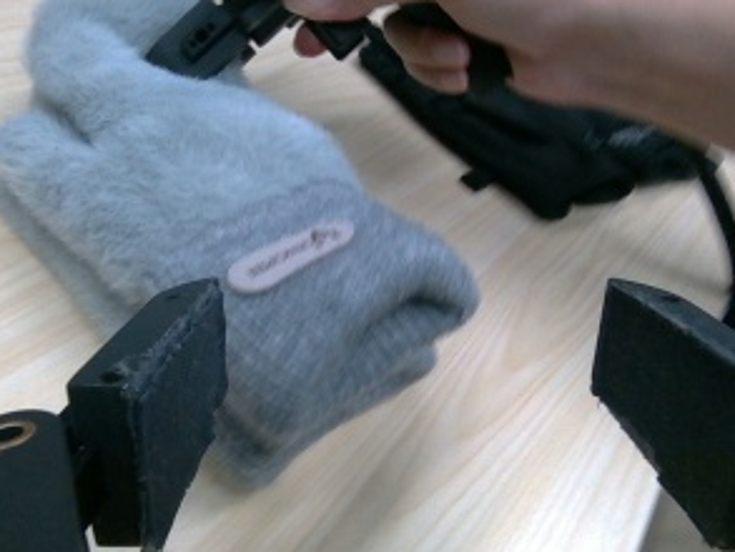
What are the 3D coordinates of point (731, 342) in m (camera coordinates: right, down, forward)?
(0.050, 0.009, 0.075)

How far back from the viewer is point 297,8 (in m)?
0.212

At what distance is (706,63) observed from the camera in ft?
0.677

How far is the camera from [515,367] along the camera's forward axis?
22.3 cm

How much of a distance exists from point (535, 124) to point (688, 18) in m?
0.150

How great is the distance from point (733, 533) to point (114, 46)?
239 millimetres

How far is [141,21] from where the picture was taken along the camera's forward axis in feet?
0.727

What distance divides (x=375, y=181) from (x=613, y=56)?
0.126 meters

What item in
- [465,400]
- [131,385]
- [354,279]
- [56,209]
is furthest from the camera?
[465,400]

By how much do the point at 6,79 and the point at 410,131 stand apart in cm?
22.2

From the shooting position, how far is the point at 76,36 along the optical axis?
8.31 inches

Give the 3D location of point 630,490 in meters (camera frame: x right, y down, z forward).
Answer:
(0.095, 0.077, 0.195)

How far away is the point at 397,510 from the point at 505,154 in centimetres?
22.5

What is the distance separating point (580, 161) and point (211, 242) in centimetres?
25.1

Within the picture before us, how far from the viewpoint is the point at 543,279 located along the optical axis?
0.876ft

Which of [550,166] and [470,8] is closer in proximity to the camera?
[470,8]

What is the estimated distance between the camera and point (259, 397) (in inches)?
5.49

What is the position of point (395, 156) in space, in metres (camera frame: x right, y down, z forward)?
(0.016, -0.068, 0.313)

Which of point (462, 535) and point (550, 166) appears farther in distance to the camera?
point (550, 166)

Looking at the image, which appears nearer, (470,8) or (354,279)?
(354,279)

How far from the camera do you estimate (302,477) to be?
169 mm

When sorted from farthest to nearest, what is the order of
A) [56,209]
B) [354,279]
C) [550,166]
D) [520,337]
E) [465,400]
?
1. [550,166]
2. [520,337]
3. [465,400]
4. [56,209]
5. [354,279]

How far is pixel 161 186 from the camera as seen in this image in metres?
0.175
